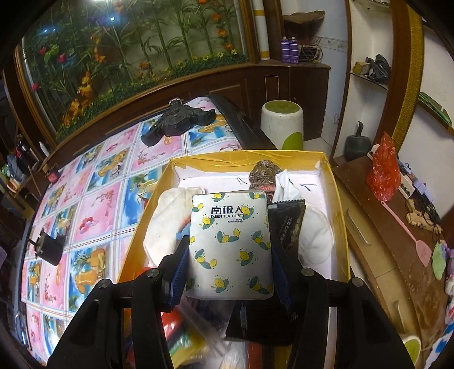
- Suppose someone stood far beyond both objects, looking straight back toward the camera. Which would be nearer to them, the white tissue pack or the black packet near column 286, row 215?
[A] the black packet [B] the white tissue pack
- [A]
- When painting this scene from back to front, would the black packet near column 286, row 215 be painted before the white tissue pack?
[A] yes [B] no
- [A]
